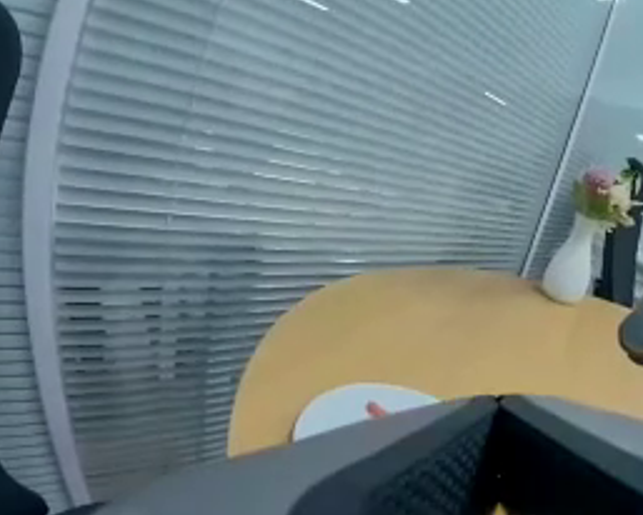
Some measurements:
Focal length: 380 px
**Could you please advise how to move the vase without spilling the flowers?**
Grip its body gently, keeping it upright.

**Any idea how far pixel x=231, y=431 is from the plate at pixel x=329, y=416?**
7.7 centimeters

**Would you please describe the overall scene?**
A light wooden table with a rounded end stands beside a glass partition covered by horizontal blinds. A white plate with a small reddish item sits on the table, and a white vase of flowers stands toward the right. Dark gripper parts fill the bottom of the view.

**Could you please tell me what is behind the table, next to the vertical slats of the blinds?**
The blinds' slats are horizontal, not vertical.

